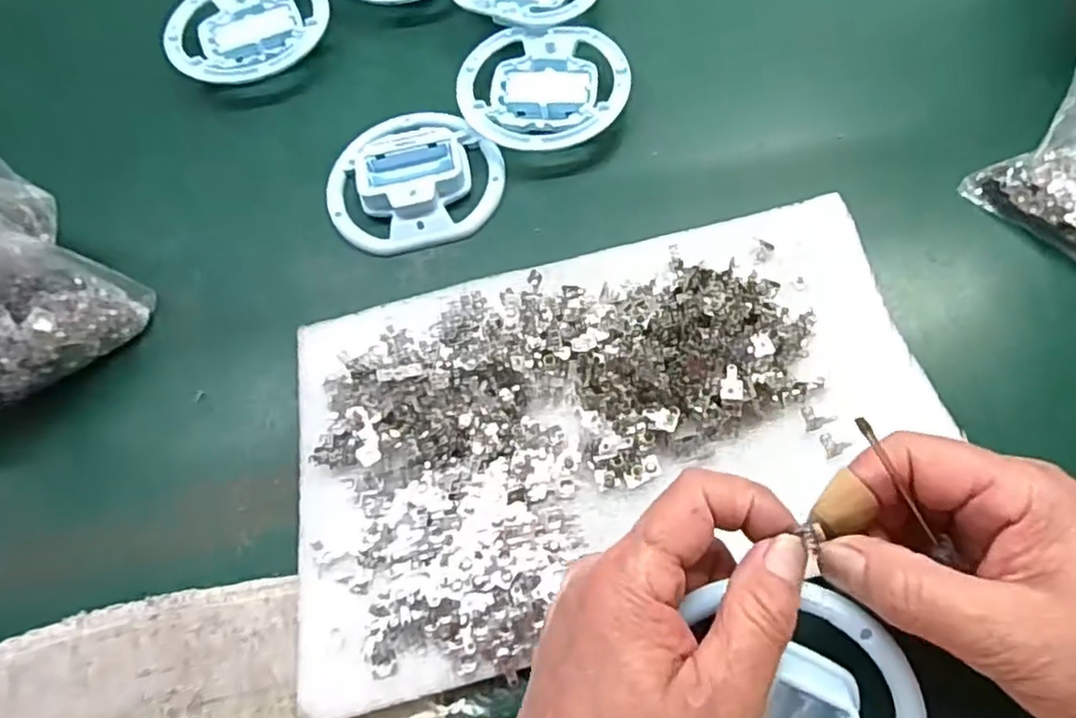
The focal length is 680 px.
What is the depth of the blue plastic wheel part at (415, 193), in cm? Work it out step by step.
Edge pixels: (326, 185), (505, 184)
Actual span ≈ 10.6 cm
Span in the image = √((505 − 326)² + (185 − 184)²) = 179 px
Distance = focal length × actual span / span in the image = 680 × 10.6 / 179 = 40.3 cm
